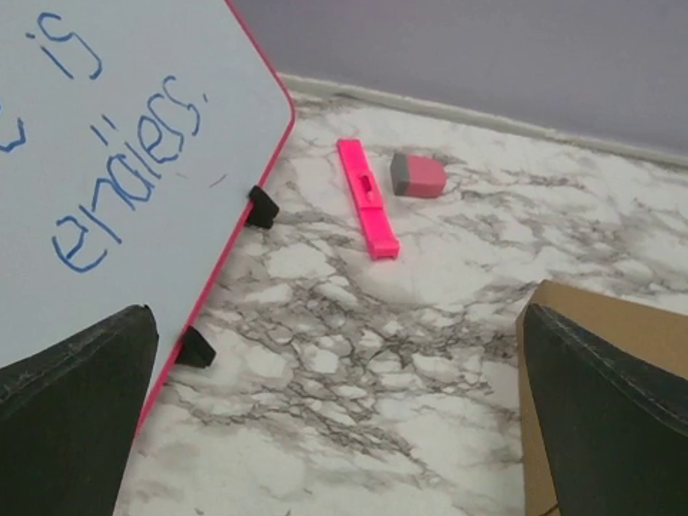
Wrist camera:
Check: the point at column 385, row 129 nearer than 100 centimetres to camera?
yes

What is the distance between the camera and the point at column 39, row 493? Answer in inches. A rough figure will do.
4 inches

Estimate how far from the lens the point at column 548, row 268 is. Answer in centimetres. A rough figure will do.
60 centimetres

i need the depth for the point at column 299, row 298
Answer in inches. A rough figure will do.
20 inches

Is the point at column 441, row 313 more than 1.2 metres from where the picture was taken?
no

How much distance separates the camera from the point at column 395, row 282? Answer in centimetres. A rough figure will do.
55 centimetres

